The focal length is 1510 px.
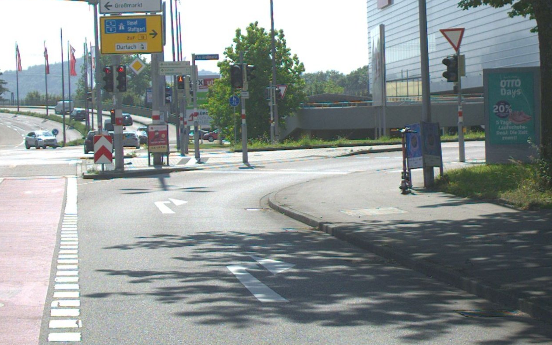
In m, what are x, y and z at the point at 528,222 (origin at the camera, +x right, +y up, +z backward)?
(3.41, -0.68, -20.43)

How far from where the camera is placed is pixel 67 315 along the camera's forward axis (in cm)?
1204

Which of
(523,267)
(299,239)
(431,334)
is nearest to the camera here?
(431,334)

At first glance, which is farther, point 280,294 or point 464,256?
point 464,256

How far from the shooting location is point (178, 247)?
19052 millimetres

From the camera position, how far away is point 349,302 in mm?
13011

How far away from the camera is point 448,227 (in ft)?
67.1

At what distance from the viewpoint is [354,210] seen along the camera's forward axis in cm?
2465

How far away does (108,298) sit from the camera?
13272 mm

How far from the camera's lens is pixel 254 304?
1268cm

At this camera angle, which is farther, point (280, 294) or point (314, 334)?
point (280, 294)

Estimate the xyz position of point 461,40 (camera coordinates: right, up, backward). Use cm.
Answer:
(529, 373, -4293)

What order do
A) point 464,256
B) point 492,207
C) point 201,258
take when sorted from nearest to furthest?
point 464,256 < point 201,258 < point 492,207

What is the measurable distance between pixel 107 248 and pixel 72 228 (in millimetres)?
3534

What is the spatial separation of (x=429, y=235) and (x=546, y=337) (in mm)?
8296

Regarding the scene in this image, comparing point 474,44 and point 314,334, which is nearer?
point 314,334

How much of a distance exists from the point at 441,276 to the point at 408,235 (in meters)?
4.15

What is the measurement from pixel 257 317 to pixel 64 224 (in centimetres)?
1213

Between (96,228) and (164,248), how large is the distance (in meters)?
3.70

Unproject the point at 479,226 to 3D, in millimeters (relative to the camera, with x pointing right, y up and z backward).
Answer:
(2742, -727, -20360)

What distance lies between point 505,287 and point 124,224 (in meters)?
11.1

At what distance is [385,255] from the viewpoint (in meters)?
18.1

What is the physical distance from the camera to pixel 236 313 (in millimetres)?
12196
